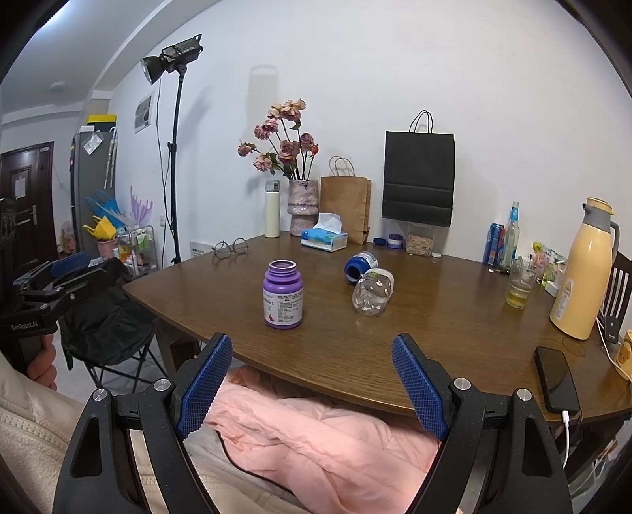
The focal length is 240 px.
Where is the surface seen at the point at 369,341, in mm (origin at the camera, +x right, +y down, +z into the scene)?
(87, 111, 350)

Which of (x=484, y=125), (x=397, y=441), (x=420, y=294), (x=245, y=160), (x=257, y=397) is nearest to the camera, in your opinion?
(x=397, y=441)

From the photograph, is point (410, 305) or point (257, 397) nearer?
point (257, 397)

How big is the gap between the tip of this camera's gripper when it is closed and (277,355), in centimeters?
20.8

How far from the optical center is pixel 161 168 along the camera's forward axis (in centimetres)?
148.2

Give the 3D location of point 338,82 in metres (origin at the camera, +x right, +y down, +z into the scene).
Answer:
(0.114, -0.808, 0.829)

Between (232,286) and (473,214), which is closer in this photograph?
(232,286)

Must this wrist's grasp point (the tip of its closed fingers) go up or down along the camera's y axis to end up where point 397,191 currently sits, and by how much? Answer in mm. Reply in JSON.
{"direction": "up", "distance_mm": 305}

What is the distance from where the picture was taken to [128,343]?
2.579 ft

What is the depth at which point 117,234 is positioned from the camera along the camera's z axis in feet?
5.420

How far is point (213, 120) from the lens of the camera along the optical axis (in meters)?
1.157

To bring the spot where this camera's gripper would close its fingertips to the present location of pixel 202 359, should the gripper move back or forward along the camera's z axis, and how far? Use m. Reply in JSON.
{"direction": "back", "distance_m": 0.042}

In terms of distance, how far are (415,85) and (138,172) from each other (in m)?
2.187

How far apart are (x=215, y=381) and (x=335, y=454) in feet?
0.635

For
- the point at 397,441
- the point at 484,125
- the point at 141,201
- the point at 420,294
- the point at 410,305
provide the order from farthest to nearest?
the point at 141,201, the point at 484,125, the point at 420,294, the point at 410,305, the point at 397,441

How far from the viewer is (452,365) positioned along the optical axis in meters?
0.285

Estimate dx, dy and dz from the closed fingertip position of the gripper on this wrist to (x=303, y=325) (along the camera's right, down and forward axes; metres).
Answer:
(-0.015, 0.056, 0.261)

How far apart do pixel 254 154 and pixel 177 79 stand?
1.092 meters

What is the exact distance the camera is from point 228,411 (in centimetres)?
28.9

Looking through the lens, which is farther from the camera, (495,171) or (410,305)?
(495,171)

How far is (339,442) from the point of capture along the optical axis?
0.687 feet

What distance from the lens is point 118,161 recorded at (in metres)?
1.807

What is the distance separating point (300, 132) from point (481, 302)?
97.7cm

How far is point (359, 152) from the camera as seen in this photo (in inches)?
35.53

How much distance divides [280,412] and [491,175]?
1.001 meters

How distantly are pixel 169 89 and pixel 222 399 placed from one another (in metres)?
2.065

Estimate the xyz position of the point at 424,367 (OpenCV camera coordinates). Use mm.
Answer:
(44, 38, 82)
